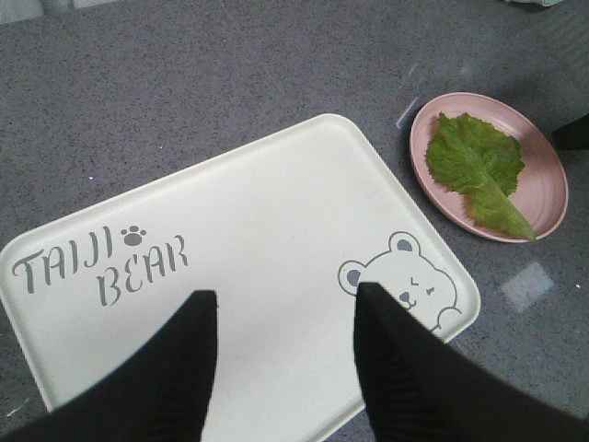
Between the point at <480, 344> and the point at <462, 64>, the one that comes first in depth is the point at <480, 344>.
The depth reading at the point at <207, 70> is 21 inches.
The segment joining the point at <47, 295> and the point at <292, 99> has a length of 13 inches.
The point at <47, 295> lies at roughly 15 inches from the camera.
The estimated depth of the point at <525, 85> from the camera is 26 inches.
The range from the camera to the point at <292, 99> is 21 inches.
